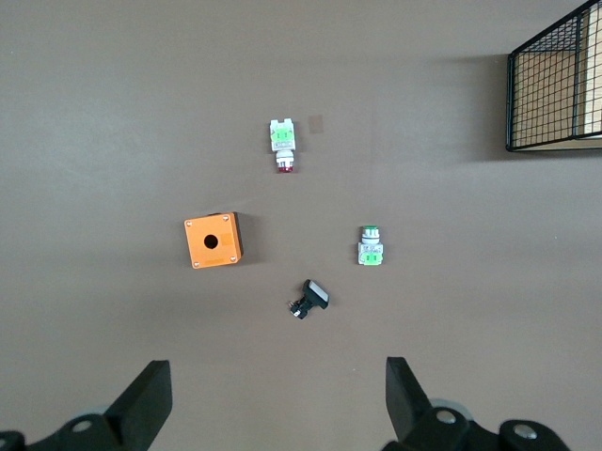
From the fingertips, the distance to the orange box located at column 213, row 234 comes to 41.7 centimetres.
